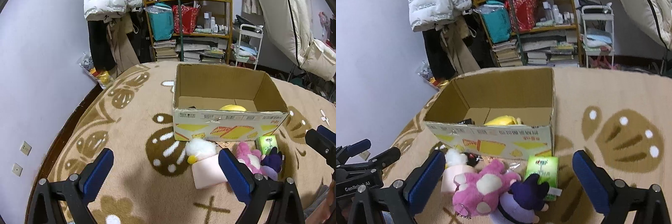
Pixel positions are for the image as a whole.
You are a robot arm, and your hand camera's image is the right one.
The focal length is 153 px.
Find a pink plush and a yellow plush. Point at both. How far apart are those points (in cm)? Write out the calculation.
Pink plush: at (482, 186), depth ≈ 20.0 cm
Yellow plush: at (502, 120), depth ≈ 30.1 cm
Difference across the image ≈ 9.4 cm
Depth difference = 30.1 − 20.0 = 10.1 cm
Total distance = √(difference across the image² + depth difference²) = √(9.4² + 10.1²) = 13.8 cm
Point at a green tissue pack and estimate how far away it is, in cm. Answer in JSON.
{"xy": [542, 169], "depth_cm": 22.8}
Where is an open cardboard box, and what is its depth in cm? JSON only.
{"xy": [499, 138], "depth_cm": 23.5}
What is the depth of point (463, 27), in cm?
106.2
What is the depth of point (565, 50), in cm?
100.9
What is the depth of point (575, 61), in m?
1.05
